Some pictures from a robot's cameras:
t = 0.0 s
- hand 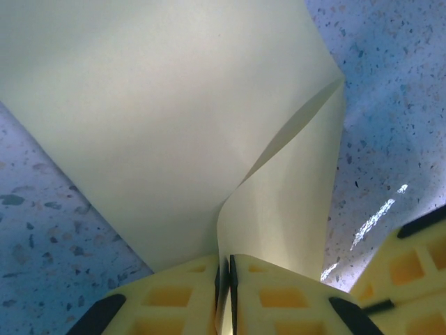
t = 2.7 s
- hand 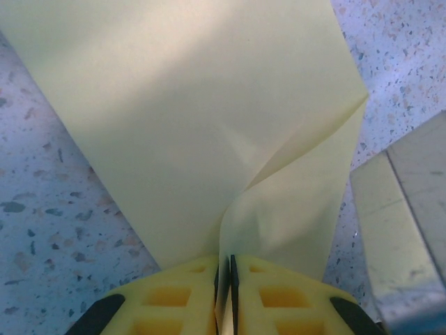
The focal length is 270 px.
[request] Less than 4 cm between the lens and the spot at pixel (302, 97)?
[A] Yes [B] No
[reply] B
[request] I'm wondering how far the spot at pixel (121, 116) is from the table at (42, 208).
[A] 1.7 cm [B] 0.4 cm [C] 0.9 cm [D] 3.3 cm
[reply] D
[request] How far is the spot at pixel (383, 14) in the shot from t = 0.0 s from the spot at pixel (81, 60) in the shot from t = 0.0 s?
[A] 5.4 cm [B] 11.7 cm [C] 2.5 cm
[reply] B
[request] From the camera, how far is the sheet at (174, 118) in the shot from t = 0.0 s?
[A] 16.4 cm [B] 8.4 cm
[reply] B
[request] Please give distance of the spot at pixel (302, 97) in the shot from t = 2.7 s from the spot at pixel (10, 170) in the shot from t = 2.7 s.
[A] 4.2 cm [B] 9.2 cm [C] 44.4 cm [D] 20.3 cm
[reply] B
